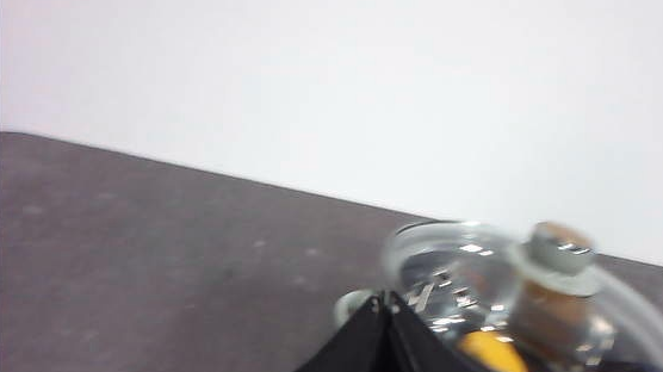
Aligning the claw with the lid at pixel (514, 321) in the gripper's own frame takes 119 mm right and 206 mm down.
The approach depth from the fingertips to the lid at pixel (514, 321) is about 311 mm.
